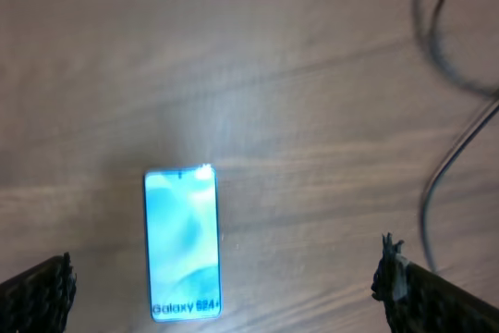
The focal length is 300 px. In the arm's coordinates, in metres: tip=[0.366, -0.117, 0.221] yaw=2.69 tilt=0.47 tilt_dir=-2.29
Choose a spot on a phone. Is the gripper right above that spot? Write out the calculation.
Phone: pixel (180, 190)
Spot straight below the gripper: (187, 199)
Gap right in the image ≈ -0.007 m
Gap up in the image ≈ 0.010 m
Image right, in the arm's axes = (cos(yaw), sin(yaw)) = (cos(2.69), sin(2.69)) = (-0.900, 0.436)
Image up, in the arm's axes = (-sin(yaw), cos(yaw)) = (-0.436, -0.900)
Move = gap right × image right + gap up × image up = -0.007 × (-0.900, 0.436) + 0.010 × (-0.436, -0.900) = (0.002, -0.012) m
Target = tip + move = (0.366, -0.117) + (0.002, -0.012) = (0.368, -0.129) m
Length of the move = √(0.002² + (-0.012)²) = 0.012 m
Lined up (within 0.02 m)? 0.012 < 0.02, so yes
